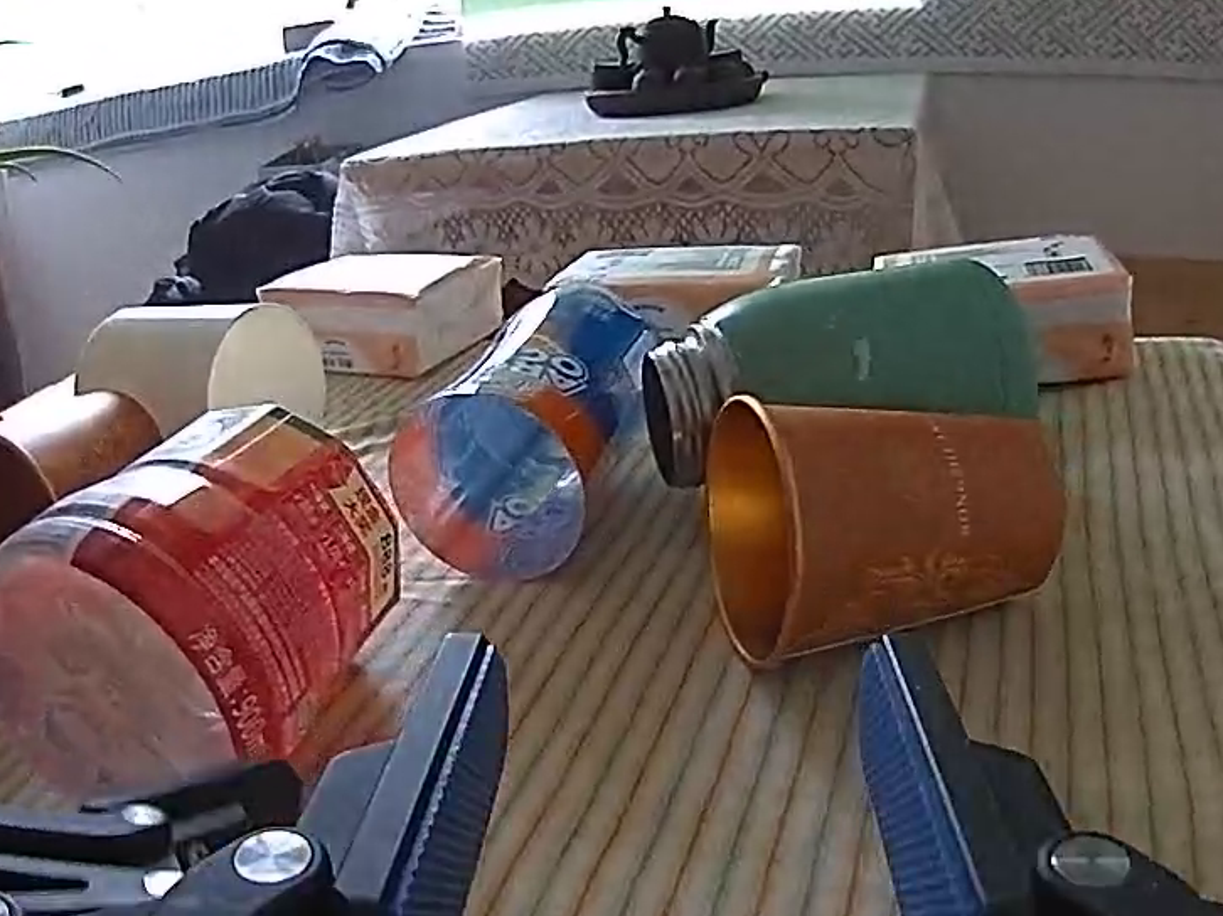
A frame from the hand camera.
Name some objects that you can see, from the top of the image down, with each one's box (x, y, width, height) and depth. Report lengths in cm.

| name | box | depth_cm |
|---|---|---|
| dark teapot | [617, 7, 99, 74] | 136.9 |
| tissue box | [874, 236, 260, 148] | 41.0 |
| tissue box | [553, 244, 251, 91] | 47.5 |
| tissue box | [259, 253, 245, 124] | 50.5 |
| green bottle | [642, 259, 396, 228] | 33.2 |
| blue labeled plastic bottle | [391, 285, 264, 293] | 31.5 |
| brown cup | [706, 396, 360, 271] | 24.5 |

